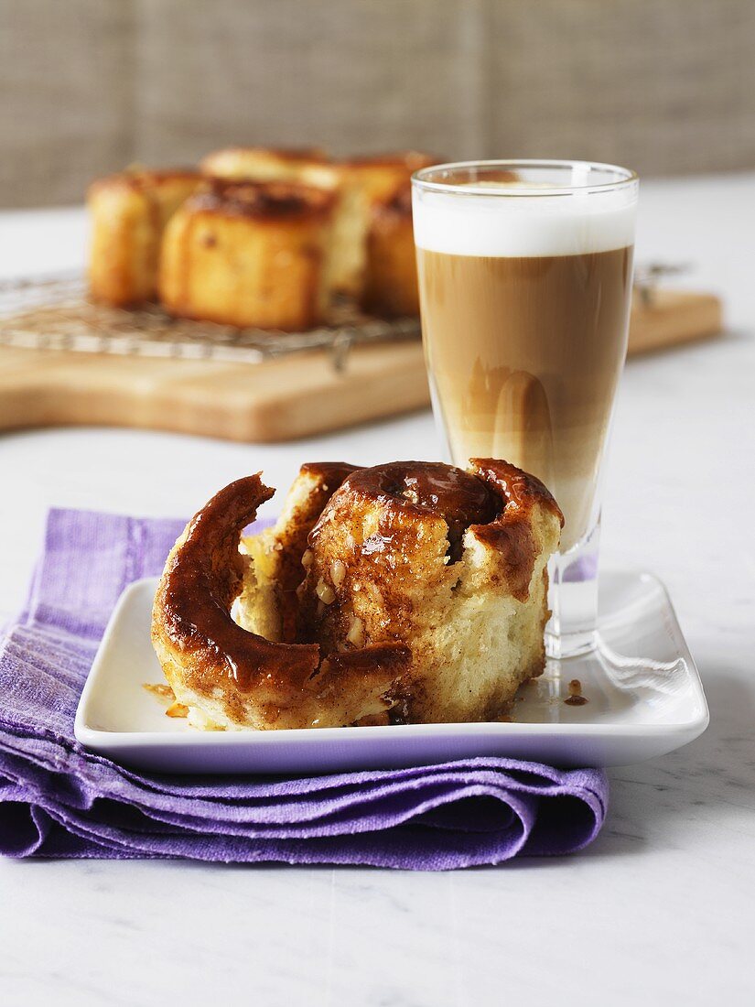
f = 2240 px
Find the distance between the tall latte glass at pixel x=530, y=334 and the white square plate at pixel x=539, y=727. No need to be exact.
about 17 centimeters

Find the distance between the sticky bun at pixel x=361, y=598 and the camera. No need to be exact.
about 60 centimeters

Tell me which of the white square plate and the milk foam layer sits nearer to the lens.
the white square plate

The glass rim is how far from the camera? No need to be exact.
about 71 centimeters

Could you estimate how far the tall latte glass is from the camera? No need to be exact.
about 69 centimeters

Camera distance of the spot at x=209, y=806? No need to be exact.
about 55 centimeters

Please give distance of the milk foam layer at pixel x=523, y=223 from the glass rim at pixel x=523, y=189. No need to be exact.
about 3 centimeters

I want to know how far the spot at x=209, y=806 is from the sticky bun at pixel x=361, y=598. No need to be exact.
about 7 centimeters

